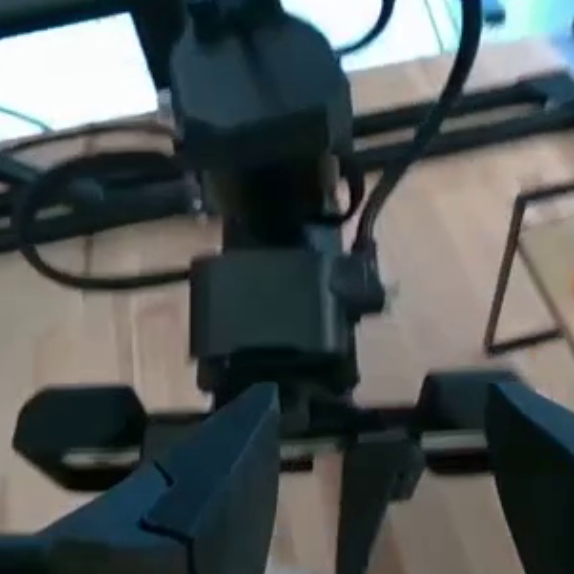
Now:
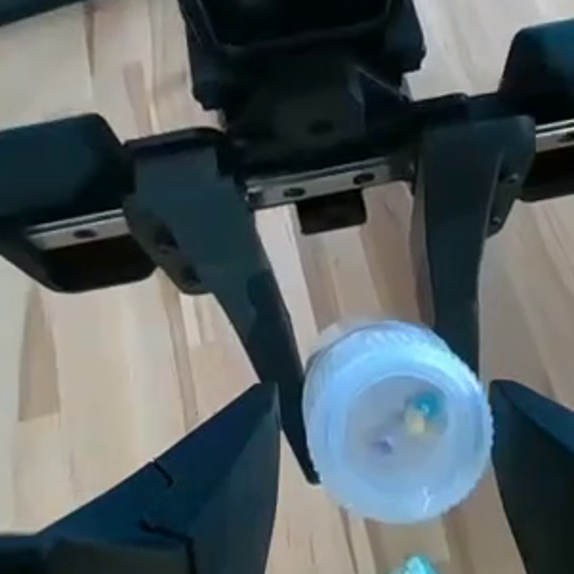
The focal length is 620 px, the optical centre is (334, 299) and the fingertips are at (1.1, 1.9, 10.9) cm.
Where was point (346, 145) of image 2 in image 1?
[297, 433]
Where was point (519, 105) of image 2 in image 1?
[421, 421]
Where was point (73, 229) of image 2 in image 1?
[94, 456]
